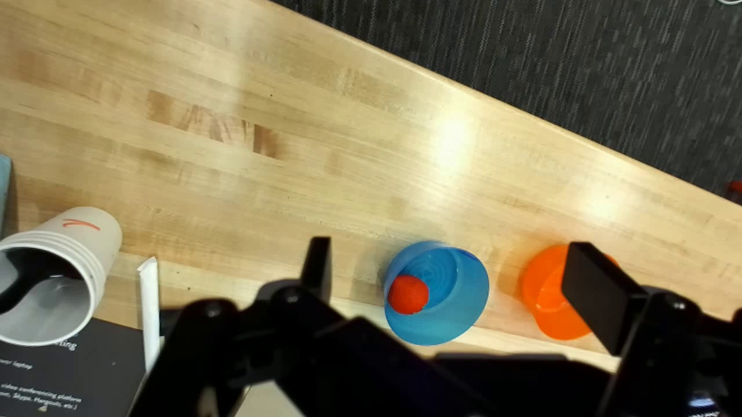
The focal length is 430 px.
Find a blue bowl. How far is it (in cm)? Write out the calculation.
Location: (458, 313)
Edges: (384, 293), (489, 293)
Apparent span = 489 - 384 = 105 px
Actual span ≈ 11.9 cm
Depth = focal length · actual span / apparent span = 430 · 11.9 / 105 = 48.7 cm
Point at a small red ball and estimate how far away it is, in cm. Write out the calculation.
Location: (409, 293)
Edges: (400, 313), (417, 277)
Apparent span = √((417 - 400)² + (313 - 277)²) = 40 px
Actual span ≈ 4.2 cm
Depth = focal length · actual span / apparent span = 430 · 4.2 / 40 = 45.1 cm
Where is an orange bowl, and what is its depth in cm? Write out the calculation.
Location: (538, 290)
Edges: (538, 252), (562, 340)
Apparent span = √((562 - 538)² + (340 - 252)²) = 91 px
Actual span ≈ 11.3 cm
Depth = focal length · actual span / apparent span = 430 · 11.3 / 91 = 53.4 cm
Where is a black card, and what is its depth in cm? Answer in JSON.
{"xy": [70, 370], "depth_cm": 41.8}
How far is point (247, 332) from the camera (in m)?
0.107
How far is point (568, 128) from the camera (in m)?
1.684
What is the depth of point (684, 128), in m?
1.834
